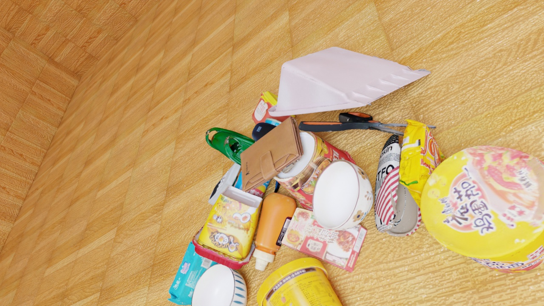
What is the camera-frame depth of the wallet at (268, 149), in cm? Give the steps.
Edges: (293, 117), (243, 190)
Actual size across the line of sight ≈ 16.2 cm
Apparent size = √((293 − 243)² + (190 − 117)²) = 88 px
Focal length ≈ 390 px
Depth = focal length × actual size ÷ apparent size = 390 × 16.2 ÷ 88 = 71.8 cm
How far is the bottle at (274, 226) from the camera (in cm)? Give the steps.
Edges: (285, 195), (255, 268)
Actual size across the line of sight ≈ 15.2 cm
Apparent size = √((285 − 255)² + (268 − 195)²) = 79 px
Depth = focal length × actual size ÷ apparent size = 390 × 15.2 ÷ 79 = 75.0 cm
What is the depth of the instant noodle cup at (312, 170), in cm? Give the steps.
Edges: (345, 150), (297, 201)
Actual size across the line of sight ≈ 13.0 cm
Apparent size = √((345 − 297)² + (201 − 150)²) = 70 px
Depth = focal length × actual size ÷ apparent size = 390 × 13.0 ÷ 70 = 72.4 cm
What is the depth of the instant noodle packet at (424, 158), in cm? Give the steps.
Edges: (430, 125), (418, 206)
Actual size across the line of sight ≈ 11.5 cm
Apparent size = √((430 − 418)² + (206 − 125)²) = 82 px
Depth = focal length × actual size ÷ apparent size = 390 × 11.5 ÷ 82 = 54.7 cm
